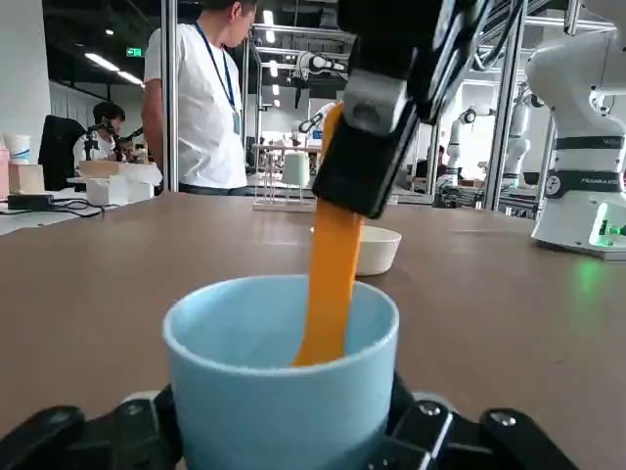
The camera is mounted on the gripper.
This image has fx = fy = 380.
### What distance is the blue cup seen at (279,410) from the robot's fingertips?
7.2 cm

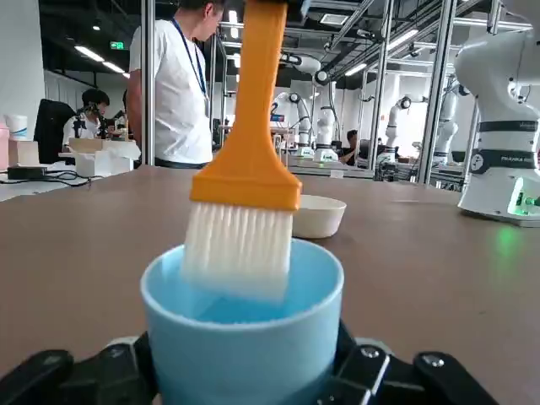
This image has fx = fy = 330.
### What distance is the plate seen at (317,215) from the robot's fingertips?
30.5 cm

